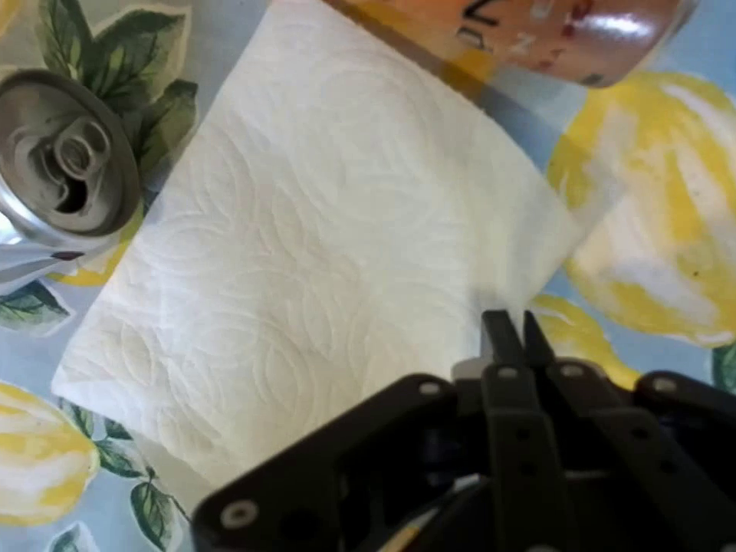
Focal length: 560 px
**Depth ordering question: the spot at [623, 223] in front of the spot at [60, 485] relative to the camera? Yes or no?**
yes

**Give a pixel on the silver can, and its distance along the optical axis in centimeters. Write 'unknown' for anything that's not in the picture.**
[31, 168], 17.5 cm

**Find a paper towel. Give the pixel, then the depth in centimeters. Write 'unknown' for anything that's not in the picture.**
[330, 230], 19.2 cm

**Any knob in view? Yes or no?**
no

